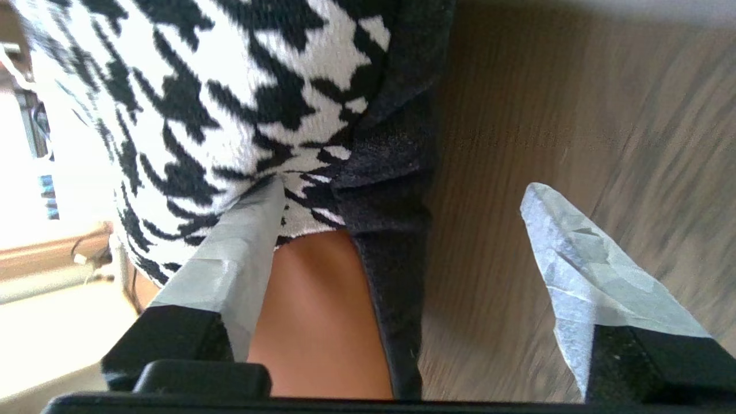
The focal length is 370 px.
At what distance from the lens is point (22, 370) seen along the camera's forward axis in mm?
1092

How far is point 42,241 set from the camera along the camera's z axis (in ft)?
4.161

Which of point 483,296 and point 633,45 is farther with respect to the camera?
point 483,296

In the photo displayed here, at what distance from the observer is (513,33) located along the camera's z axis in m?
0.210

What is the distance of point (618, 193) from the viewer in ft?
0.620

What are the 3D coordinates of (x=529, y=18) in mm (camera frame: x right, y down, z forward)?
(87, -104, 202)

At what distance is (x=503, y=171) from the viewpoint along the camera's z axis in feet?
0.763

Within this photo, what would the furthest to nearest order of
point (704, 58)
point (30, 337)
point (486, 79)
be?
point (30, 337), point (486, 79), point (704, 58)

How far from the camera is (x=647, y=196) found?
0.181 m

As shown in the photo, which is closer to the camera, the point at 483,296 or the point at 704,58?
the point at 704,58

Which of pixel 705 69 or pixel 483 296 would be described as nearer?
pixel 705 69

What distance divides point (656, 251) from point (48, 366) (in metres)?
1.518

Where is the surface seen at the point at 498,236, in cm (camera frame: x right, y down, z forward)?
(8.4, 1.9, 24.4)

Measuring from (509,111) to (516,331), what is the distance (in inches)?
5.66

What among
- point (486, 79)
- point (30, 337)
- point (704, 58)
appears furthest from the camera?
point (30, 337)

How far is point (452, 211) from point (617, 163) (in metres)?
0.107

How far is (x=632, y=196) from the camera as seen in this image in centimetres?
18.5

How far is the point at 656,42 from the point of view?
0.167 meters

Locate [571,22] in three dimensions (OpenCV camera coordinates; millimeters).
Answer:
(104, -96, 189)

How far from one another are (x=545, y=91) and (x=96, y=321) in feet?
4.957

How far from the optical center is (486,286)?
0.848 ft

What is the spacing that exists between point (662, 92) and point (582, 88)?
3.4cm

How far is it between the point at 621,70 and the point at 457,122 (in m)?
0.095
